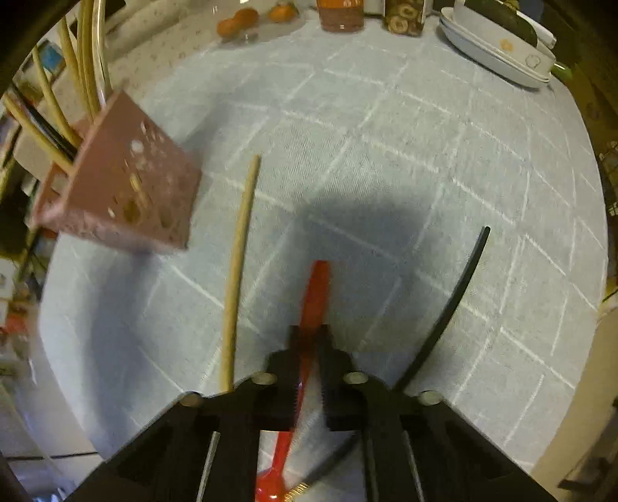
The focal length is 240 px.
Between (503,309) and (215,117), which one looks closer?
(503,309)

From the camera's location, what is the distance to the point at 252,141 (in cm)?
16.1

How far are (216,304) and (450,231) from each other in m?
0.154

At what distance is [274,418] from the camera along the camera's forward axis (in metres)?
0.062

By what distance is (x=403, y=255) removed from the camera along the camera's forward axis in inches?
5.18

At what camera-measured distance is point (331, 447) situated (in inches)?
4.55

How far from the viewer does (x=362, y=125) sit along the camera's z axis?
0.152 m

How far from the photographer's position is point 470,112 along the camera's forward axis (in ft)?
0.467

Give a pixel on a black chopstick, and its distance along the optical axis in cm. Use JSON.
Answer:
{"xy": [452, 309], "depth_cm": 12.1}

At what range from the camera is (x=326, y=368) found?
0.084 metres

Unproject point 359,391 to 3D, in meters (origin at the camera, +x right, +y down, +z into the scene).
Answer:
(0.016, 0.039, 0.069)

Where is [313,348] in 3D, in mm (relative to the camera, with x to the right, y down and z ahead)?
(1, 40, 119)

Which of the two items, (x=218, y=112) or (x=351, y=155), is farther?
(x=218, y=112)

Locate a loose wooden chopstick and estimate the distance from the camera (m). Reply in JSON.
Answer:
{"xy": [240, 270], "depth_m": 0.143}

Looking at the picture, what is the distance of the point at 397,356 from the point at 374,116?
0.172 metres

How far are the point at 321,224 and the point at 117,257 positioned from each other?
184mm

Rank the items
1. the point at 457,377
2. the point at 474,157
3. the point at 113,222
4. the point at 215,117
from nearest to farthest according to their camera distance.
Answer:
1. the point at 113,222
2. the point at 457,377
3. the point at 474,157
4. the point at 215,117

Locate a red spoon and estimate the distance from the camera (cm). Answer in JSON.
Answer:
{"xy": [315, 294], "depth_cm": 12.7}

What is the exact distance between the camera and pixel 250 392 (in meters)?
0.069

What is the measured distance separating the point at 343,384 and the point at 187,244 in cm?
13.9
